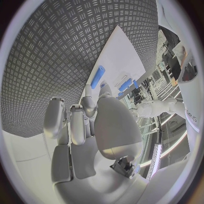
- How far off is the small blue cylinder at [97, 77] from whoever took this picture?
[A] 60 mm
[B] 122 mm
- B
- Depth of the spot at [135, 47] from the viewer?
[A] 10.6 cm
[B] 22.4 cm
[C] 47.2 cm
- A
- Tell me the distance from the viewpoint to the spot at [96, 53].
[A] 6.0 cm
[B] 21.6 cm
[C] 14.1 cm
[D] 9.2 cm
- D
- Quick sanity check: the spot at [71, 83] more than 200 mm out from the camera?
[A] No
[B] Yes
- A
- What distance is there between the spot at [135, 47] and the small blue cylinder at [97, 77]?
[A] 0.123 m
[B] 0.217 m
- A
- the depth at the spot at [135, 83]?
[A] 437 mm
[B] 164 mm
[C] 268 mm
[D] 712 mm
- C
